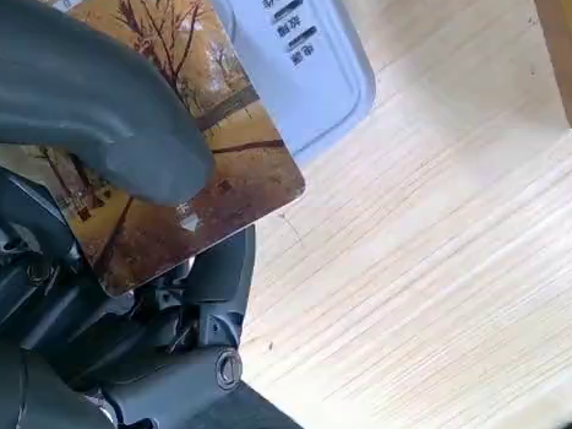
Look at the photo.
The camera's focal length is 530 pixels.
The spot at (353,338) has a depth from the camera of 24.6 centimeters.
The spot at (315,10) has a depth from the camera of 15.9 centimeters.
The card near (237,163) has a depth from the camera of 12.7 centimeters.
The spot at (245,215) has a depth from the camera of 13.0 centimeters.
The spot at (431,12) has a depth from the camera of 17.6 centimeters.
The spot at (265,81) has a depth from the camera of 16.4 centimeters.
